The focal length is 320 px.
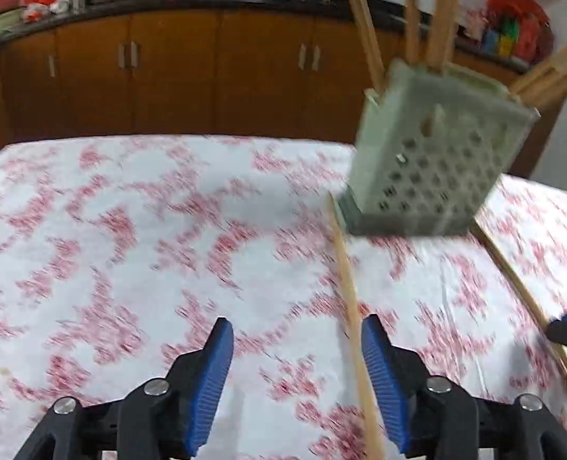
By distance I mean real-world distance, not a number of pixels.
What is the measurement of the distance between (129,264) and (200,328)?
0.245 feet

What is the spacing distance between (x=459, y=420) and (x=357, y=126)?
1.505m

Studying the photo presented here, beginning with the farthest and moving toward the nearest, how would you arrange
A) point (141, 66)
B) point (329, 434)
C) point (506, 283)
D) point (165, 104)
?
point (165, 104) > point (141, 66) > point (506, 283) > point (329, 434)

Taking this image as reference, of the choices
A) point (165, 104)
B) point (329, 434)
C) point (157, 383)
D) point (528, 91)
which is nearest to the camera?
point (157, 383)

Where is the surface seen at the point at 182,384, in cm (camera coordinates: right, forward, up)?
(-2.8, 7.9, -4.2)

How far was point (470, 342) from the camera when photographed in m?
0.191

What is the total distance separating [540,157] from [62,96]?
105.93 inches

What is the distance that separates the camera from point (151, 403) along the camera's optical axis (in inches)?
2.69

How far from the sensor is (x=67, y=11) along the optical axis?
3.882ft

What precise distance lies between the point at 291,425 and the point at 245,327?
0.065 metres

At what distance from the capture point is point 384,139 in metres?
0.205

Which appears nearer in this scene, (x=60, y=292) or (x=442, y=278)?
(x=60, y=292)

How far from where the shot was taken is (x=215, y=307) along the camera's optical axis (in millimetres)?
195

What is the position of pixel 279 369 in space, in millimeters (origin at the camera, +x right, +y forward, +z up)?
(-3, 169, -78)

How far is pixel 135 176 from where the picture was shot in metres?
0.285

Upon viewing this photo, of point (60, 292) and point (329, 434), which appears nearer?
point (329, 434)

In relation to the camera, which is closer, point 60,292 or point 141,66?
point 60,292

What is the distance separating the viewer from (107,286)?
0.634 feet

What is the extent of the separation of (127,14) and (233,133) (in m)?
0.740

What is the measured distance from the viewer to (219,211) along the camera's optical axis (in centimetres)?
26.3

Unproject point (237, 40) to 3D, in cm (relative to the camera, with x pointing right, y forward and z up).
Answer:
(-19.2, 113.2, 76.2)

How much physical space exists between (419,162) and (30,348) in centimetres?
29.4

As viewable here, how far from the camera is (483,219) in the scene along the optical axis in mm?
311
